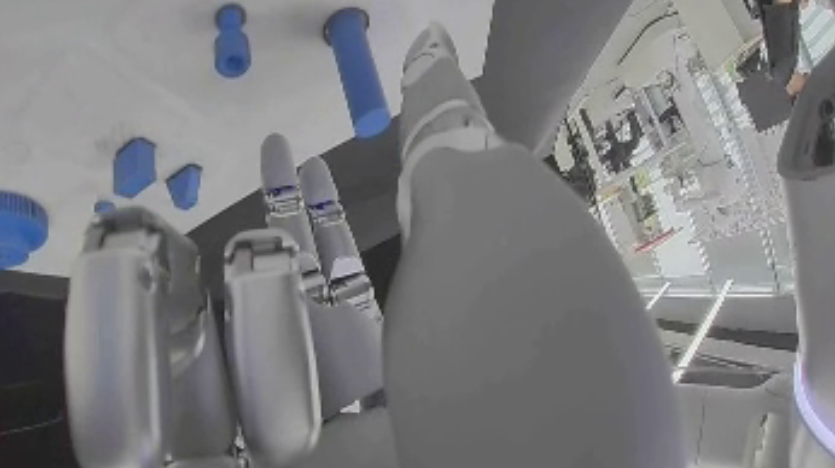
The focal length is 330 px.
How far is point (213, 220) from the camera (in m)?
0.257
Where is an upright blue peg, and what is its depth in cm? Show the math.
Position in the image: (353, 68)
Edges: (342, 11), (370, 135)
Apparent span = sqrt((370 - 342)^2 + (135 - 11)^2) = 127 px
Physical span ≈ 4.8 cm
Depth = focal length * physical span / apparent span = 330 * 4.8 / 127 = 12.5 cm
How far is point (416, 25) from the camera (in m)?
0.167
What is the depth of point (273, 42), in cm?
12.9
